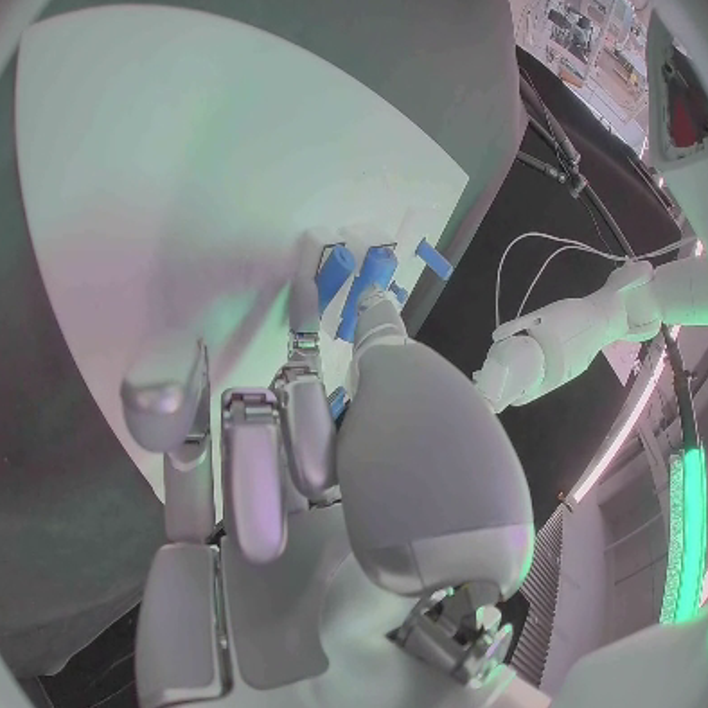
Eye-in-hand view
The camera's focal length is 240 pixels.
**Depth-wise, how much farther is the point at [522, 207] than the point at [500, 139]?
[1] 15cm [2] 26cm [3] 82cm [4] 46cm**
[2]

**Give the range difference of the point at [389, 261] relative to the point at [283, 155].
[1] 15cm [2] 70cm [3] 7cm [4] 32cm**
[3]

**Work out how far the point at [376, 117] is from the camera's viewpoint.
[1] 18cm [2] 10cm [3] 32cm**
[2]

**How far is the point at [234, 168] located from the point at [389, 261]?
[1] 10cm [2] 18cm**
[1]

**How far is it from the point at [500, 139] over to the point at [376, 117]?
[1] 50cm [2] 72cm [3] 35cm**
[3]

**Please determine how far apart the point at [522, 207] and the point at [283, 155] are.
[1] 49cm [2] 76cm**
[2]

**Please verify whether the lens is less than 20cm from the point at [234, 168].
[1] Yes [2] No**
[1]

